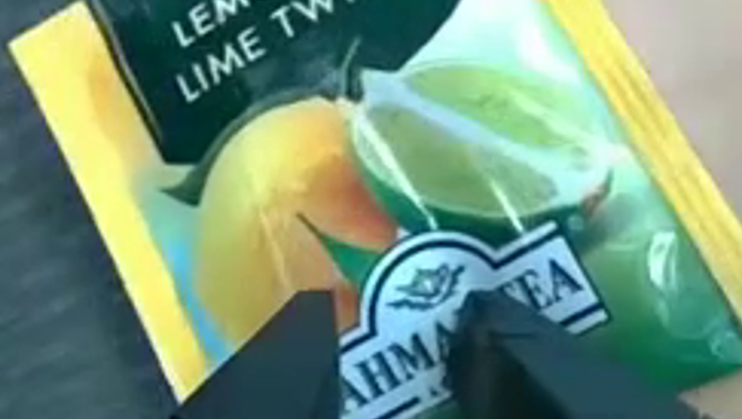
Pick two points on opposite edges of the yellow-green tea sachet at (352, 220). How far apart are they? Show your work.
Physical span ≈ 6.3 cm
Opposite edges: (153, 344), (631, 49)
Apparent span = √((631 − 153)² + (344 − 49)²) = 562 px
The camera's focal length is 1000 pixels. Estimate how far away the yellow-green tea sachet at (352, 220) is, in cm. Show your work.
Depth = focal length × physical span / apparent span = 1000 × 6.3 / 562 = 11.2 cm
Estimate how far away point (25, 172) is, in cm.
13.0
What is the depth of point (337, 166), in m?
0.112
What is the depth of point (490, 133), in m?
0.107
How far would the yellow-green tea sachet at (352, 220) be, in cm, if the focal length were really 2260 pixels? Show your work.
Depth = focal length × physical span / apparent span = 2260 × 6.3 / 562 = 25.3 cm
